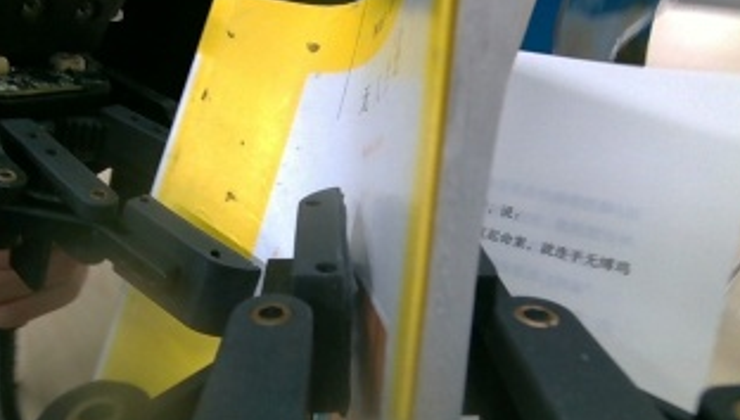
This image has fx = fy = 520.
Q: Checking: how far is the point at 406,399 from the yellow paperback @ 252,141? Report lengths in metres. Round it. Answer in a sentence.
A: The yellow paperback @ 252,141 lies at a distance from the point at 406,399 of about 0.12 metres.
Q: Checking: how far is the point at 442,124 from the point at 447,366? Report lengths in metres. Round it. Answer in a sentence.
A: The point at 447,366 lies at a distance from the point at 442,124 of about 0.03 metres.
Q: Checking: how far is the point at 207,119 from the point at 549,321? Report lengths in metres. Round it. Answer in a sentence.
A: The point at 549,321 lies at a distance from the point at 207,119 of about 0.14 metres.
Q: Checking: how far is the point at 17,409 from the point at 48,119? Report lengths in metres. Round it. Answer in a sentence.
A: The point at 48,119 lies at a distance from the point at 17,409 of about 0.23 metres.
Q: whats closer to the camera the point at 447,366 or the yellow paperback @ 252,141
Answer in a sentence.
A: Comparing how far the point at 447,366 and the yellow paperback @ 252,141 are from the camera, the nearer is the point at 447,366.
